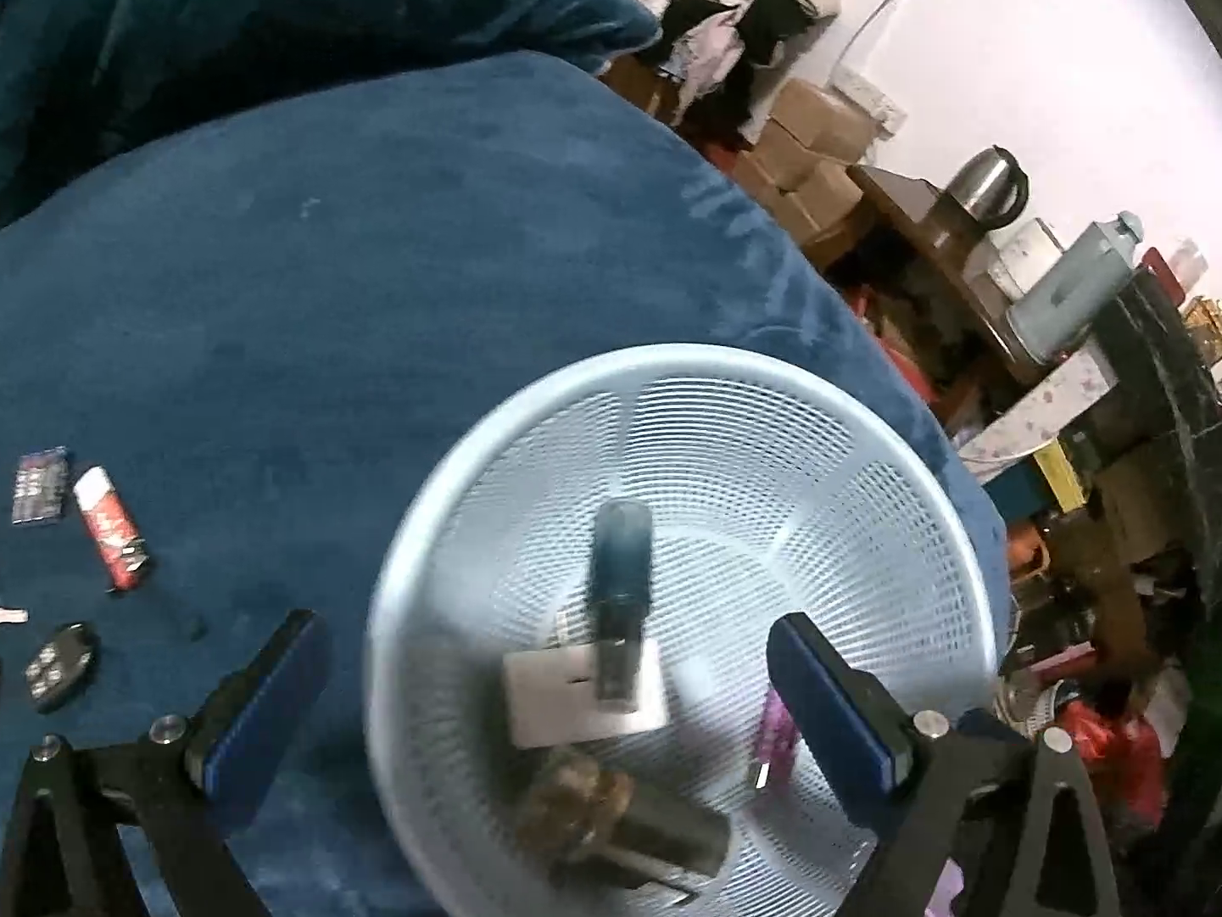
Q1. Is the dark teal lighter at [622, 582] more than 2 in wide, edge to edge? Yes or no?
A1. No.

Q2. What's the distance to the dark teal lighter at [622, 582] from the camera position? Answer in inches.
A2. Around 8.1 in.

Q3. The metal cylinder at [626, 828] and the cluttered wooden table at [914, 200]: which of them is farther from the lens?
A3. The cluttered wooden table.

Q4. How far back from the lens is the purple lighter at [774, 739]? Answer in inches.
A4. Around 8.0 in.

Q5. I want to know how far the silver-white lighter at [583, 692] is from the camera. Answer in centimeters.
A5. Around 19.6 cm.

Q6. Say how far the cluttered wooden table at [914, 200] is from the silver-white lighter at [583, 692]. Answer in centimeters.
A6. Around 114.5 cm.

